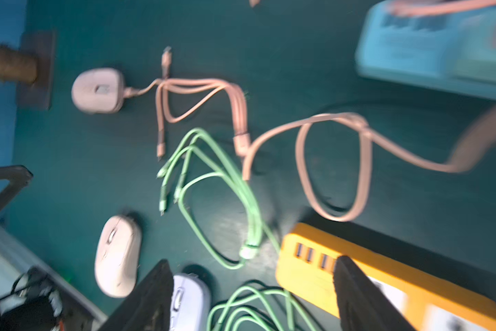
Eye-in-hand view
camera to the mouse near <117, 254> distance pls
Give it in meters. 0.32 m
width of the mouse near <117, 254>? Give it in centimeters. 6 cm
